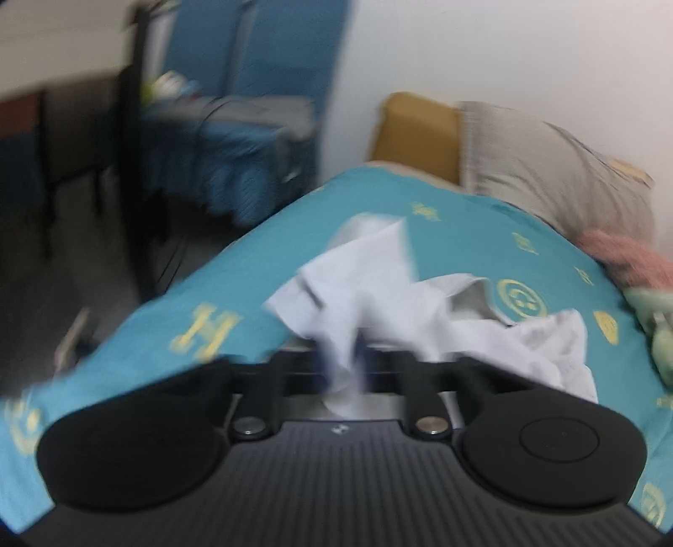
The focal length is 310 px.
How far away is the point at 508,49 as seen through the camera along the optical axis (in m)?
0.68

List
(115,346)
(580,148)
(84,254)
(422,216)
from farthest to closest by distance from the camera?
(84,254) > (580,148) > (422,216) > (115,346)

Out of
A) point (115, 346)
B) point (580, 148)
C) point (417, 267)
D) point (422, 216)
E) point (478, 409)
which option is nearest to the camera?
point (478, 409)

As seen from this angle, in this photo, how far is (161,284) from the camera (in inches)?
26.06

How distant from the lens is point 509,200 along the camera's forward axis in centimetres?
61.7

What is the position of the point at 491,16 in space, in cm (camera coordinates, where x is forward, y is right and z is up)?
(64.2, 45.2, 73.3)

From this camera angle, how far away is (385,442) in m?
0.05

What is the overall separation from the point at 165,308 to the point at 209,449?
9.55 inches

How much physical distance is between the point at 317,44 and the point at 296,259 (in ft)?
2.85

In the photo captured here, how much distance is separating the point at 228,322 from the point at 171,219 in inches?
33.22

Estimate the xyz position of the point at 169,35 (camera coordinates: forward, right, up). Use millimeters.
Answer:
(875, -702, 915)

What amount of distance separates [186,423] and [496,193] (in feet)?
2.35

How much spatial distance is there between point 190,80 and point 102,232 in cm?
65.9

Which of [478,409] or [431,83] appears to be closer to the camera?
[478,409]

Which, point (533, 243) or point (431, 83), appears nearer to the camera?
point (533, 243)

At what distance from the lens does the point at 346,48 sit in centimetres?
85.4

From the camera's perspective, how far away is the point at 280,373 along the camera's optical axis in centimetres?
8.0

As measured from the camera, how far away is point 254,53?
893 mm

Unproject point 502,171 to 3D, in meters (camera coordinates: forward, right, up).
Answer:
(0.638, 0.373, 0.207)

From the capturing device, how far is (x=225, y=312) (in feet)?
0.81

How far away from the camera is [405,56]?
31.56 inches

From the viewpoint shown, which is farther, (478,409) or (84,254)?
(84,254)

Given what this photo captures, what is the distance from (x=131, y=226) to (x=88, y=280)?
0.38 metres
